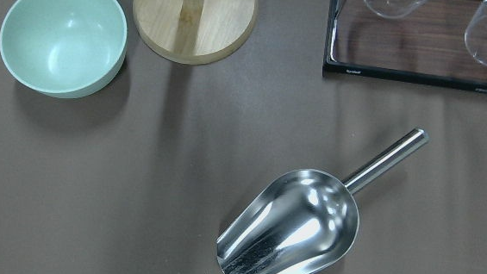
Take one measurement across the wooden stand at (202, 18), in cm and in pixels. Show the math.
Physical size ≈ 14.3 cm
Edge pixels: (134, 18), (255, 18)
Size in pixels = 255 - 134 = 121 px
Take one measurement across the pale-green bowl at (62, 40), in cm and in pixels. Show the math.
Physical size ≈ 13.1 cm
Edge pixels: (0, 32), (125, 43)
Size in pixels = √((125 - 0)² + (43 - 32)²) = 125 px
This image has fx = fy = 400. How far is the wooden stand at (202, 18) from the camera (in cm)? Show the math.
Distance from the camera = focal length × physical size / size in pixels = 400 × 14.3 / 121 = 47.3 cm
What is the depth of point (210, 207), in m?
0.432
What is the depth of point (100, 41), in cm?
46.8
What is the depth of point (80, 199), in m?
0.436
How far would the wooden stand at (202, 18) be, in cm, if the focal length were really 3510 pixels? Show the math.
Distance from the camera = focal length × physical size / size in pixels = 3510 × 14.3 / 121 = 414.8 cm
